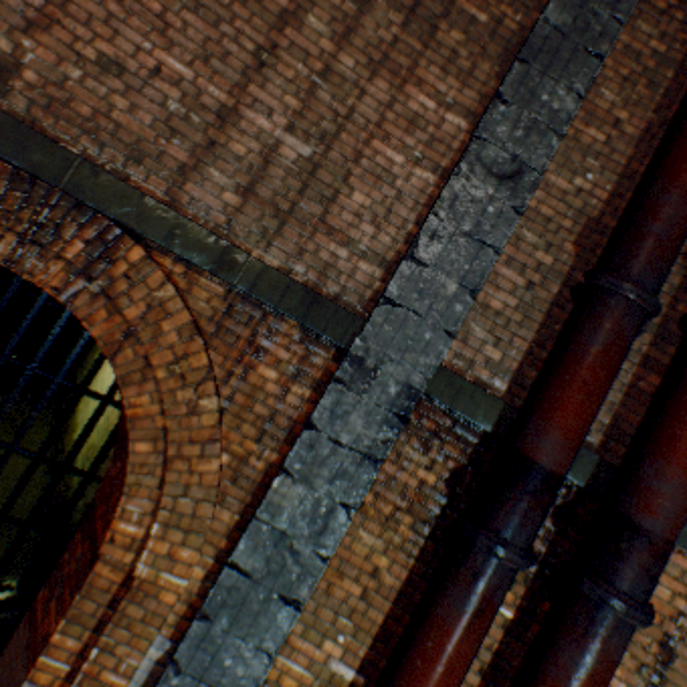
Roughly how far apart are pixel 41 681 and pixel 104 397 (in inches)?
127

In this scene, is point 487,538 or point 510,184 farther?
point 510,184

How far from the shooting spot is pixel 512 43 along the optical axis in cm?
518

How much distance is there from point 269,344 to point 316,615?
6.95ft

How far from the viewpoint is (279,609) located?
5293 millimetres

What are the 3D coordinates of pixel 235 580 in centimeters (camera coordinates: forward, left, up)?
(527, 77, -170)

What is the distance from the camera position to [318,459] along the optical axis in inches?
205

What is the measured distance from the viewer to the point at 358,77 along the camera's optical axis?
5.06m

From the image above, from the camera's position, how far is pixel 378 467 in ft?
17.2

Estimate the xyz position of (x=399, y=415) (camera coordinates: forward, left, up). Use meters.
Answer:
(5.26, -0.46, -0.53)

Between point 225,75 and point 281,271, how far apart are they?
1589 mm

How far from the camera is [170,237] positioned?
16.0ft

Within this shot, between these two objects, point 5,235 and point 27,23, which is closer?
point 27,23

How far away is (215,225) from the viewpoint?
5.04 m

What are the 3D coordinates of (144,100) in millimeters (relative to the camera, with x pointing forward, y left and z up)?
(4689, 1467, 1816)

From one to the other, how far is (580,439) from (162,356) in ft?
10.3

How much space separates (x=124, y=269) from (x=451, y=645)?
3480 mm

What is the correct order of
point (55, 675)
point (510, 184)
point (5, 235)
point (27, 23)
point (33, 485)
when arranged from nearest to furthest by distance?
1. point (27, 23)
2. point (5, 235)
3. point (510, 184)
4. point (55, 675)
5. point (33, 485)

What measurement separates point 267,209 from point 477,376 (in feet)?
7.19

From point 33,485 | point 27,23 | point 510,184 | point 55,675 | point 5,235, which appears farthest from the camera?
point 33,485

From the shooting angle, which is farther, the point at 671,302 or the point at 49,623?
the point at 49,623

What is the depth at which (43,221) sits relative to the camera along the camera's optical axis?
15.0 ft

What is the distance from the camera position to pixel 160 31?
4593 millimetres
